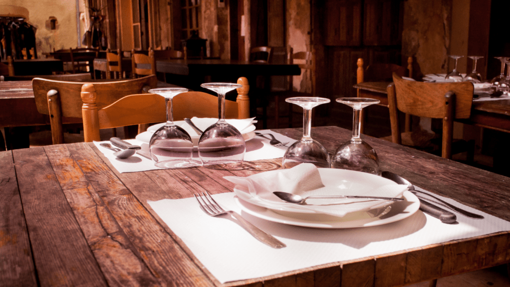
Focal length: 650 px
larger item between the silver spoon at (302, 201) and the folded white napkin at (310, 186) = folded white napkin
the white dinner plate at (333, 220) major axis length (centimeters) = 24.4
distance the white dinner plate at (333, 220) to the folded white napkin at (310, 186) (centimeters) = 10.9
